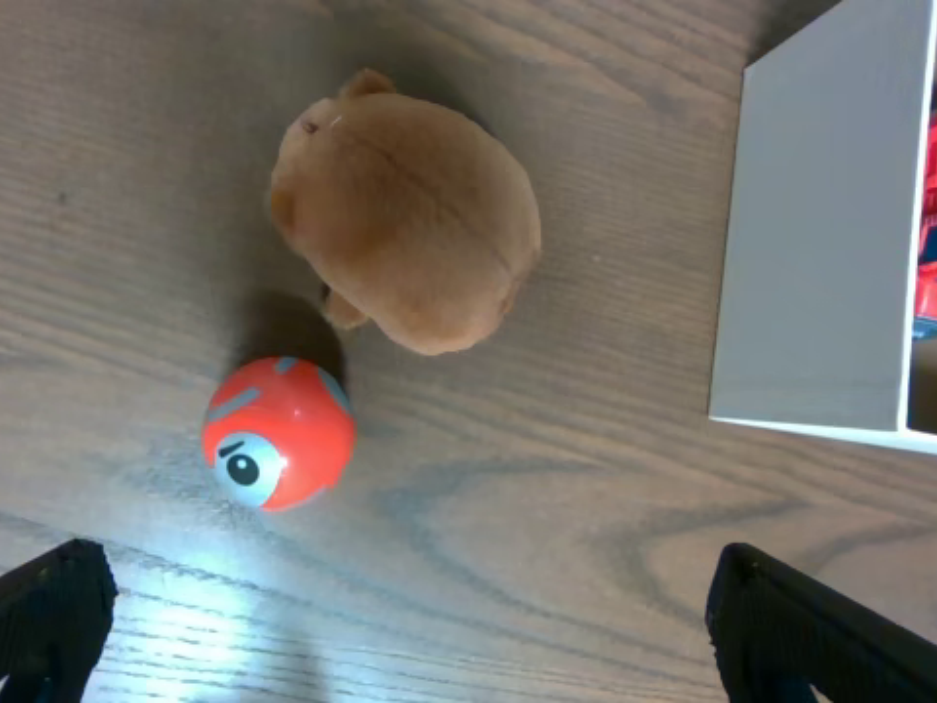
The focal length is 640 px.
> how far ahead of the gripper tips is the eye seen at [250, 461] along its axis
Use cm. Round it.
11cm forward.
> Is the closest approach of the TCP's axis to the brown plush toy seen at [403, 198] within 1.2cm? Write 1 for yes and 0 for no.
0
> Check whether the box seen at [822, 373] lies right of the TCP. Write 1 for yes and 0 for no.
1
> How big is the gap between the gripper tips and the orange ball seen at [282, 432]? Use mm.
134mm, roughly.
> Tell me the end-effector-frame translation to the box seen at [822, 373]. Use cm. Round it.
The gripper should go 17cm right, 4cm down and 15cm forward.
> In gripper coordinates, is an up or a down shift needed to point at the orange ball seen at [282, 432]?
Move the gripper down.
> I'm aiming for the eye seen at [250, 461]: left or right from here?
Left, judging by the image.
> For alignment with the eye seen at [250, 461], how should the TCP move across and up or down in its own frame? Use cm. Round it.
In gripper coordinates, pointing the fingers straight at the eye seen at [250, 461] calls for a shift of 5cm left and 6cm down.
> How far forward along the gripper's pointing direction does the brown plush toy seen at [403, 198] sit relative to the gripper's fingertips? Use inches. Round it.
Still 6in.
